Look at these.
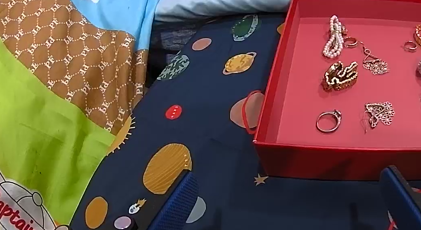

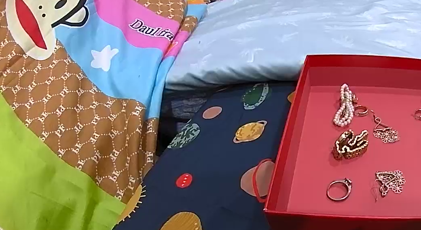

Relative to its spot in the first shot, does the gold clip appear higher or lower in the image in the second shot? lower
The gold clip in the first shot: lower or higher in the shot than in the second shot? higher
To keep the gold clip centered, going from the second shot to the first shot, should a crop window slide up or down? up
